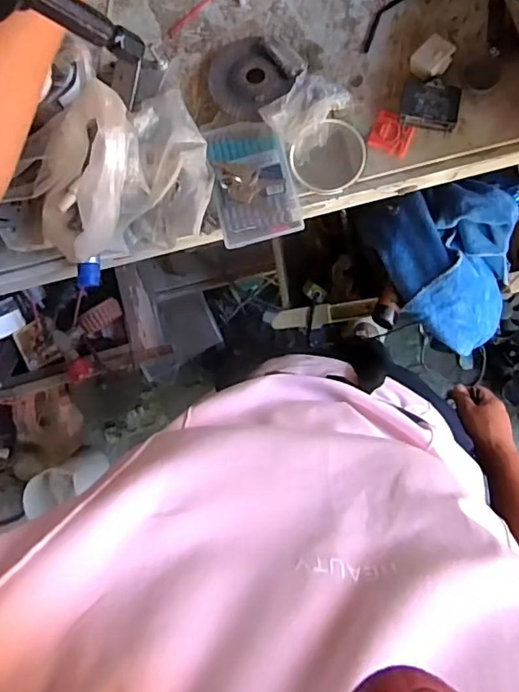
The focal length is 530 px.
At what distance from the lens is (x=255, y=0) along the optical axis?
427 millimetres

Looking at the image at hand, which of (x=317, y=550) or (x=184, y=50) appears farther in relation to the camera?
(x=184, y=50)

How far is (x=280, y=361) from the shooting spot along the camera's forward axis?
539mm

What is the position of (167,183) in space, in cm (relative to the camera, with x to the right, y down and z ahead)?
(-7.2, -13.0, 40.1)

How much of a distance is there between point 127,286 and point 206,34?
1.462ft

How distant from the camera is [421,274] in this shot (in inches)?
24.12

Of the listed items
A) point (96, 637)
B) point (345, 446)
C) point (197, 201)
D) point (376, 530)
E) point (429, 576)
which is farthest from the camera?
point (197, 201)

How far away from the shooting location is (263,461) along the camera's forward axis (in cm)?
31.4

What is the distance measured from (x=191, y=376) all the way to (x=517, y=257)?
2.876ft

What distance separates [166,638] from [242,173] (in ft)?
1.068

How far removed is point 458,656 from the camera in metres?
0.232

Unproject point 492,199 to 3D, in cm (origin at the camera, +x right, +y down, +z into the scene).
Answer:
(28.2, -17.8, 59.5)

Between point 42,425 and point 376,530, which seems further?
point 42,425

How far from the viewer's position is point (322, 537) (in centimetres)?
28.1

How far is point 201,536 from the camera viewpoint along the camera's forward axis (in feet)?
0.885

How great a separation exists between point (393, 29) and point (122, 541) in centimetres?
42.7

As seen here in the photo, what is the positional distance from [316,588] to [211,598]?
4.5 centimetres

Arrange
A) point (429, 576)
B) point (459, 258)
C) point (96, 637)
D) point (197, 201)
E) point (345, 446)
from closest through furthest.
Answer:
1. point (96, 637)
2. point (429, 576)
3. point (345, 446)
4. point (197, 201)
5. point (459, 258)

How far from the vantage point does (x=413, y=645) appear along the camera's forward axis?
0.227 m

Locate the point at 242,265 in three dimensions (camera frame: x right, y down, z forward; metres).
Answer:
(-0.027, -0.134, 0.830)

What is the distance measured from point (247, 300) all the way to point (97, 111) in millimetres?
995

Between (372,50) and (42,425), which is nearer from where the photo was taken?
(372,50)

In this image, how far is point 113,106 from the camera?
13.87 inches
